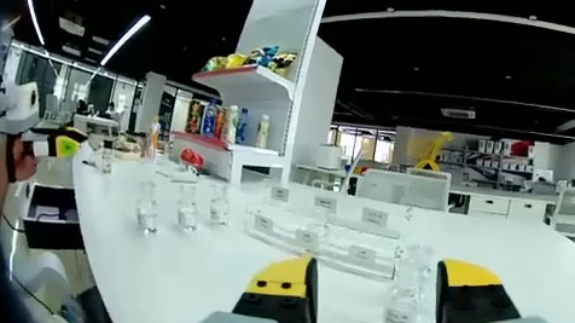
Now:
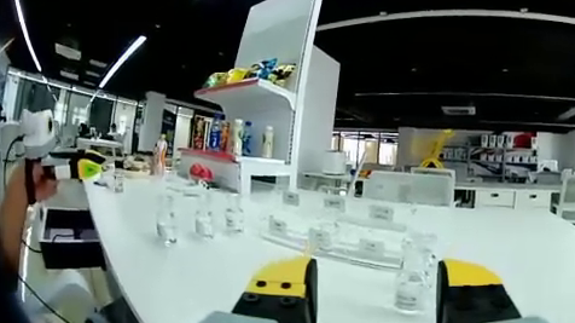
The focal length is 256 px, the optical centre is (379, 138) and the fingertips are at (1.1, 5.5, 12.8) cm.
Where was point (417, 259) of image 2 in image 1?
[410, 272]
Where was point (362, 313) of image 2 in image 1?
out of view
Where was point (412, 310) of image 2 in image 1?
out of view
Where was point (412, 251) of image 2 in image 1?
[405, 262]
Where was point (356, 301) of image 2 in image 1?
[344, 313]
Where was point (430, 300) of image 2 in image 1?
[422, 316]
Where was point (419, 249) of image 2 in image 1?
[413, 262]
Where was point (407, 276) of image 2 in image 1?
[399, 291]
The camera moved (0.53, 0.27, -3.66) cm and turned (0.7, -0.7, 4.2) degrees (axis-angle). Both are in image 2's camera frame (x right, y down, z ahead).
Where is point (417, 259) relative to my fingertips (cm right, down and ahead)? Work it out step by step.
In image 1: (410, 272)
Lens distortion: too large to triangulate
Depth by eye ≈ 30.3 cm
Right of the camera ≈ 4.9 cm
Down from the camera ≈ 15.6 cm
Offset = (right, down, depth) - fingertips = (4.9, 15.6, 30.3) - (1.1, 5.5, 12.8) = (3.8, 10.1, 17.5) cm
If I closed now, would that point be between the fingertips? no
